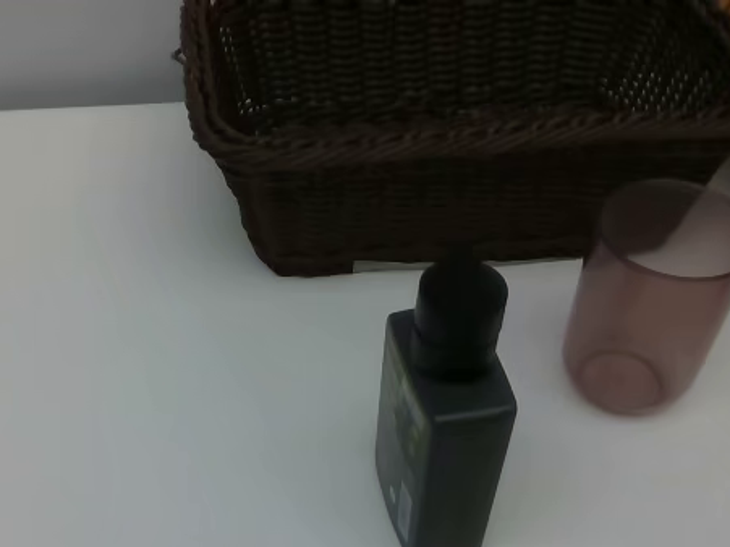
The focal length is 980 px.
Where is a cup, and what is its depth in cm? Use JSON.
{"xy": [667, 314], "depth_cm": 42.5}
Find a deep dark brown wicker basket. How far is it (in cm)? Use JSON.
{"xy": [397, 169], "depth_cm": 48.1}
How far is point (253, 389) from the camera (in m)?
0.50
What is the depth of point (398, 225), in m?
0.52
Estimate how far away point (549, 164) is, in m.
0.49
